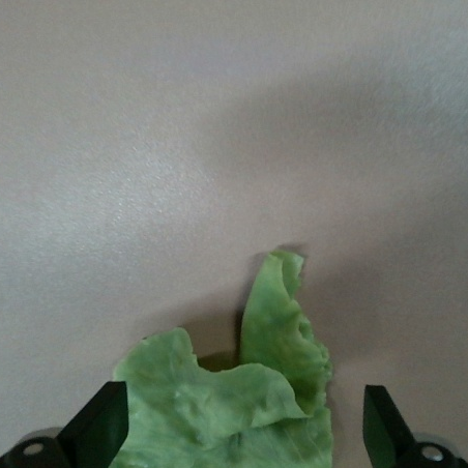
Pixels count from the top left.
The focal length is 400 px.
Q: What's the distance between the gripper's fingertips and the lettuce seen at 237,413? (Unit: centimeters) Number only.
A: 0.5
